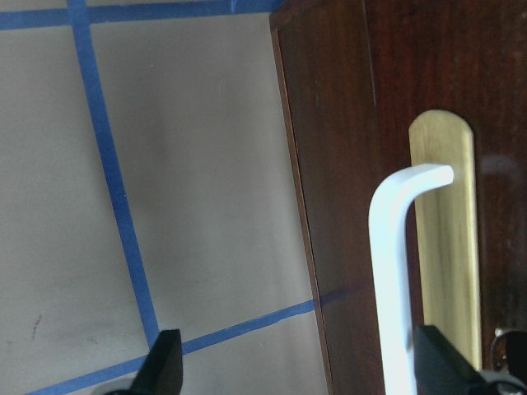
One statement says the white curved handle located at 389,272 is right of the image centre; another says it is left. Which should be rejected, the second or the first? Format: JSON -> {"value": "the second"}
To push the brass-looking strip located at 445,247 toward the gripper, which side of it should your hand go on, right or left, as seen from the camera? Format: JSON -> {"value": "right"}
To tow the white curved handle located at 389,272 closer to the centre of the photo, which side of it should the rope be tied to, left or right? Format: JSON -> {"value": "left"}
